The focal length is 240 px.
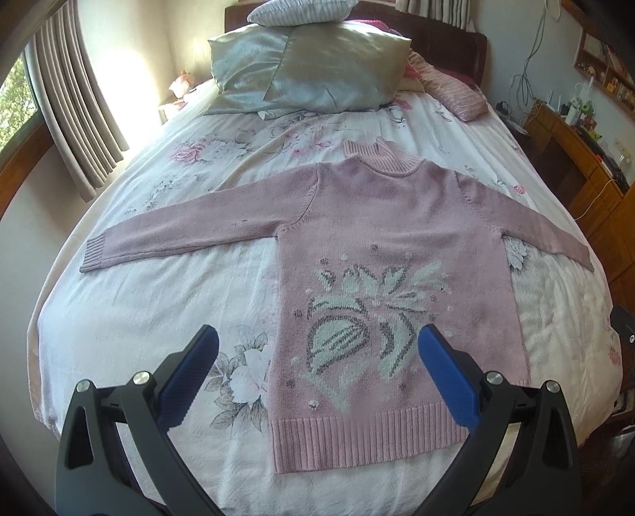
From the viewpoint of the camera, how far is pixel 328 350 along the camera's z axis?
315 millimetres

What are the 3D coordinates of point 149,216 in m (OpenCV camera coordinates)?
(-0.356, -0.092, 0.414)

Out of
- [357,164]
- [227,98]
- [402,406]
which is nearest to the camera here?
[402,406]

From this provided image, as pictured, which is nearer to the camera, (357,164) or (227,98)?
(357,164)

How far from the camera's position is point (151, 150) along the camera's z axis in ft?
1.861

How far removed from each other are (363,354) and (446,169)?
0.446 m

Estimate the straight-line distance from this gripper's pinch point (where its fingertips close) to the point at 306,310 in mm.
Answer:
217

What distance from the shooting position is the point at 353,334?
325mm

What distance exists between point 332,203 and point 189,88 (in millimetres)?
1641

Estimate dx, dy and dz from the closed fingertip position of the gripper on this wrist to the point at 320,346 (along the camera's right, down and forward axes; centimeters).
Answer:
(0.2, 8.3, 18.8)

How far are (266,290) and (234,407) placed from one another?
0.183 meters

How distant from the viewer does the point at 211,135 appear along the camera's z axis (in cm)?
60.9

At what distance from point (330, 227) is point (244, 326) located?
0.731 ft

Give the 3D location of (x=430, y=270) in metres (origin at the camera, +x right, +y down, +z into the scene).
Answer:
(0.185, 0.017, 0.377)

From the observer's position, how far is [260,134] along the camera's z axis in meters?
0.637

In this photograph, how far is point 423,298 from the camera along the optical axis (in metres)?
0.352

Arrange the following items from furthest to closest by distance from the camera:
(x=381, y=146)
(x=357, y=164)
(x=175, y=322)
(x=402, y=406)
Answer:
(x=381, y=146)
(x=357, y=164)
(x=175, y=322)
(x=402, y=406)

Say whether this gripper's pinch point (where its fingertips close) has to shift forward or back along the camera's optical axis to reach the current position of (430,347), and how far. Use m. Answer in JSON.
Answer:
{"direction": "back", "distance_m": 0.027}

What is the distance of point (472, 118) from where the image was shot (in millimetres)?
788

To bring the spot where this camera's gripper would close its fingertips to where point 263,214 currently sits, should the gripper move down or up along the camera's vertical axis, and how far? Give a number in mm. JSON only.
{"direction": "up", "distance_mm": 120}

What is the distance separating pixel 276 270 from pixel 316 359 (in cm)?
15.2

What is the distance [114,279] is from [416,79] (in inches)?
48.70

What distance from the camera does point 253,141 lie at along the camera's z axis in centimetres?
61.4

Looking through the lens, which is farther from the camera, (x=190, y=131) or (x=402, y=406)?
(x=190, y=131)

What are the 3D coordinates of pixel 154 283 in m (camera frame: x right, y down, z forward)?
(-0.284, 0.040, 0.348)

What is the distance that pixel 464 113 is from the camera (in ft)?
2.529

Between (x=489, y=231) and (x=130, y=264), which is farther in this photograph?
(x=489, y=231)
